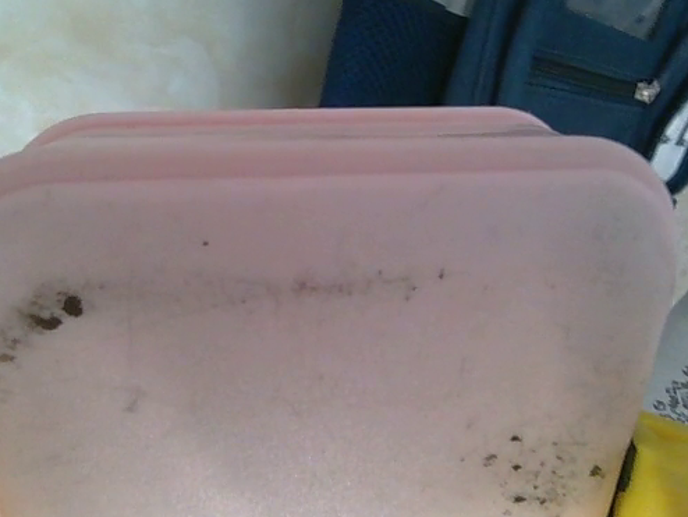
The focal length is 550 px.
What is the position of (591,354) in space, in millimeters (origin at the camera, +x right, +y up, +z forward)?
(29, -11, 67)

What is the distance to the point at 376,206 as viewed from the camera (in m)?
0.057

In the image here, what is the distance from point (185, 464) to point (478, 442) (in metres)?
0.036

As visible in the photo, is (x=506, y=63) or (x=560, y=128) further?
(x=560, y=128)

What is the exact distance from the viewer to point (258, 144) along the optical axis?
2.19 inches

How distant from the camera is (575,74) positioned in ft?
0.814

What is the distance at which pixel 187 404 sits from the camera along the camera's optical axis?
62mm

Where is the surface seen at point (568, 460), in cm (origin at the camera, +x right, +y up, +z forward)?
(2.8, -2.5, 7.2)

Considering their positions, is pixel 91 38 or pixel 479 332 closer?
pixel 479 332

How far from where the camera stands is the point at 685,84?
30.9 cm

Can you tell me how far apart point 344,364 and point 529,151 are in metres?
0.031

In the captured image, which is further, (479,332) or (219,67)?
(219,67)

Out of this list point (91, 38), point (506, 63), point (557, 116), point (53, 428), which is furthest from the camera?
point (557, 116)

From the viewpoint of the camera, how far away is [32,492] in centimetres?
6.3

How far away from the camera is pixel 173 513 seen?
67 millimetres

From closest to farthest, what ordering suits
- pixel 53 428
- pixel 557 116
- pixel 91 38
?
pixel 53 428 < pixel 91 38 < pixel 557 116

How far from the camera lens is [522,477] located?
0.238 ft

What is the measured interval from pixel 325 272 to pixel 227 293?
11 millimetres

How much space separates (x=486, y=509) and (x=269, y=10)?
0.218 metres

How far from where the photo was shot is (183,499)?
6.7 centimetres

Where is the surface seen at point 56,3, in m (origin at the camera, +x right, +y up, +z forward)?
(-0.103, 0.092, 0.186)

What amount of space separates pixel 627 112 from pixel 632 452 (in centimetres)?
25.7
